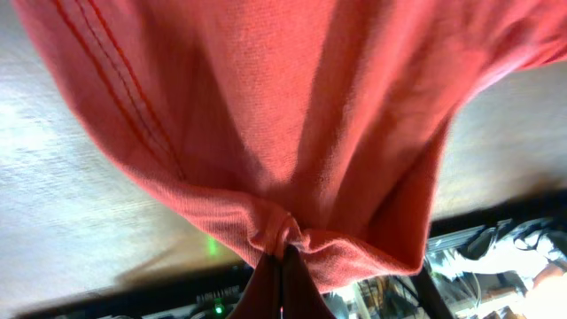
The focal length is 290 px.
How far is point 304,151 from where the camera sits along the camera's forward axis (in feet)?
0.54

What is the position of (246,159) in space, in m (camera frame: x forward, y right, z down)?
(0.158, -0.021, -0.001)

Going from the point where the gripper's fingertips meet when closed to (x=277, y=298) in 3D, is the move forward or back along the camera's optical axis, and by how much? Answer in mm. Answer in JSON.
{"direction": "back", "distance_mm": 28}

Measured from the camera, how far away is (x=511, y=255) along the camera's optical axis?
444 mm

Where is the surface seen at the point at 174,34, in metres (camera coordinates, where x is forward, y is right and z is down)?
(0.122, -0.047, -0.054)

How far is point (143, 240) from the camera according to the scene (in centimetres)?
23.5

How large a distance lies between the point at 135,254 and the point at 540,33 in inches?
13.06

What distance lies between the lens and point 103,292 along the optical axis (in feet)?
0.94

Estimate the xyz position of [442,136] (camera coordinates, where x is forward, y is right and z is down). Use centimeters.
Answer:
(18.7, 10.3, -1.5)

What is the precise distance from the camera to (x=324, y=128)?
160 millimetres

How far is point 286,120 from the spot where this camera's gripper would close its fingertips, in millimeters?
80

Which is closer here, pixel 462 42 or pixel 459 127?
pixel 462 42

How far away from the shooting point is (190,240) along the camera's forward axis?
254 millimetres

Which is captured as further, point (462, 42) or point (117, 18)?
point (462, 42)

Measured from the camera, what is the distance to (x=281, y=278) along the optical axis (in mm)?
72

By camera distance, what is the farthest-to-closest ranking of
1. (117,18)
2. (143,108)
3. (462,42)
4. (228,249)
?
(228,249)
(462,42)
(143,108)
(117,18)

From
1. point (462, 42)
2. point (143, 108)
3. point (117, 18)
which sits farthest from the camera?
point (462, 42)

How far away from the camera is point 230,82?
136 millimetres

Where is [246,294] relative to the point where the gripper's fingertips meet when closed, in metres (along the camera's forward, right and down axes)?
(-0.031, -0.008, -0.004)

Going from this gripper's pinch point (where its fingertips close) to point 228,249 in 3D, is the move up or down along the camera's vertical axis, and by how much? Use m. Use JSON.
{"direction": "down", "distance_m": 0.054}

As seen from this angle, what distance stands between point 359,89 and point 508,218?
0.41 meters

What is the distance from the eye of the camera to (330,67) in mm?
145

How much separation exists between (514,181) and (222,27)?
1.240 ft

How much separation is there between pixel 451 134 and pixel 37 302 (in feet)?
1.31

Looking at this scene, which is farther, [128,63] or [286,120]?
[286,120]

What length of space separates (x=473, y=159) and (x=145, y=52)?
286 millimetres

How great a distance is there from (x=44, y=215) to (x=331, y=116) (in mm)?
193
